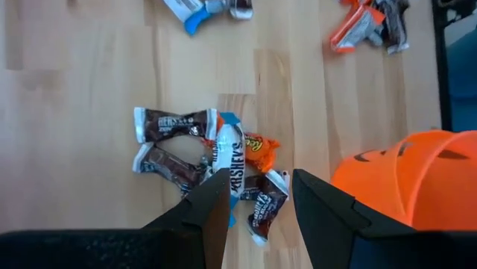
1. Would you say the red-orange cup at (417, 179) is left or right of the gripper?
right
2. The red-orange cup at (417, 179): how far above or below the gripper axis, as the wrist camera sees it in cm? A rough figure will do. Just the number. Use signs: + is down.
+3
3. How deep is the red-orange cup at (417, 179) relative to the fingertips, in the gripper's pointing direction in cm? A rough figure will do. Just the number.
5
